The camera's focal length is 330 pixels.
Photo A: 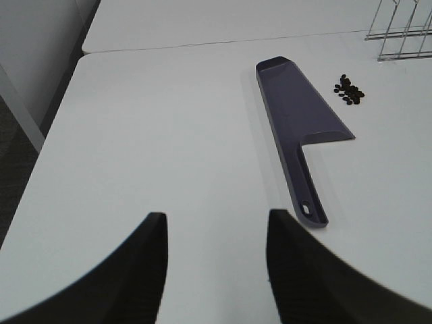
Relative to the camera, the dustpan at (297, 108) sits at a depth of 53 cm.
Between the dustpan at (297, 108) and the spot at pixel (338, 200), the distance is 18 cm.
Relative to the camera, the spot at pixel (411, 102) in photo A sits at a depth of 52 cm.
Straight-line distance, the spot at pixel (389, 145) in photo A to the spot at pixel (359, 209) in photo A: 12 cm.
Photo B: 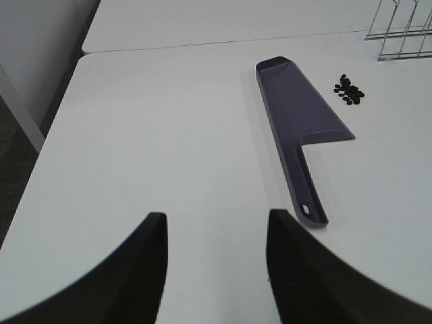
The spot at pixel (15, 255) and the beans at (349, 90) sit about 52 cm from each other.
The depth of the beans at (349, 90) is 55 cm.
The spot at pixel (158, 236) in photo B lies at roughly 11 cm from the camera.
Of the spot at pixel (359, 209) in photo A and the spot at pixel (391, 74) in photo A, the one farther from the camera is the spot at pixel (391, 74) in photo A.
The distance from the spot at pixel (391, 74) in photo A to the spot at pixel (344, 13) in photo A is 23 cm.
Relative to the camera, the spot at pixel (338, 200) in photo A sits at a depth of 41 cm.
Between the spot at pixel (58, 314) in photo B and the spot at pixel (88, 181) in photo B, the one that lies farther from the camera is the spot at pixel (88, 181) in photo B.
